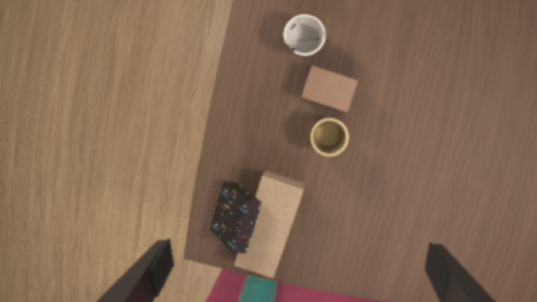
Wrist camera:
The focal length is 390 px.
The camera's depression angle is 81°.
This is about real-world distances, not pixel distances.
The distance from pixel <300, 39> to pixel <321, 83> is 7.4 cm.
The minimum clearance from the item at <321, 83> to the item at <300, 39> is 1.4 cm.
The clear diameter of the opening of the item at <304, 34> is 4.8 cm.
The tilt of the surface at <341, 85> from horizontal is 0°.
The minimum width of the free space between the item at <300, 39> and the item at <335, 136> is 8.3 cm.
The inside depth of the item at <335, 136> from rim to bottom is 4.5 cm.
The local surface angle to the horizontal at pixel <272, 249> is 0°.
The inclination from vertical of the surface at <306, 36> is 90°.
